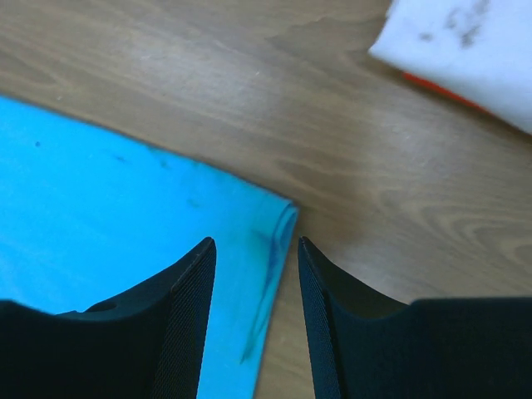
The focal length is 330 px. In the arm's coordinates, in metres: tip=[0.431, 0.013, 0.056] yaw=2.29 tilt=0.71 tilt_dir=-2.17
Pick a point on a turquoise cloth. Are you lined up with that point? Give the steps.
Turquoise cloth: at (102, 208)
Where the gripper would land if lowered straight down: (269, 226)
Offset right in the image ≈ -0.109 m
Offset up in the image ≈ 0.005 m
Image right, in the arm's axes = (cos(yaw), sin(yaw)) = (cos(2.29), sin(2.29)) = (-0.659, 0.752)
Image up, in the arm's axes = (-sin(yaw), cos(yaw)) = (-0.752, -0.659)
Move = offset right × image right + offset up × image up = -0.109 × (-0.659, 0.752) + 0.005 × (-0.752, -0.659) = (0.068, -0.085) m
New position = tip + move = (0.431, 0.013) + (0.068, -0.085) = (0.499, -0.072) m
Distance to move = √(0.068² + (-0.085)²) = 0.109 m
Lined up (within 0.02 m)? 0.109 ≥ 0.02, so no
